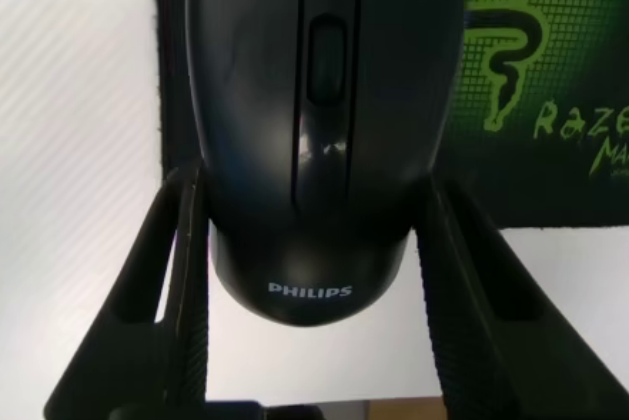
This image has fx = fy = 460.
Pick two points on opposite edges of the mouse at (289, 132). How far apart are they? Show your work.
Actual span ~ 5.7 cm
Edge pixels: (197, 132), (441, 132)
Span in the image = 441 - 197 = 244 px
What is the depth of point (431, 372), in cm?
28.2
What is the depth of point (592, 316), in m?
0.284
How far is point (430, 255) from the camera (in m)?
0.110
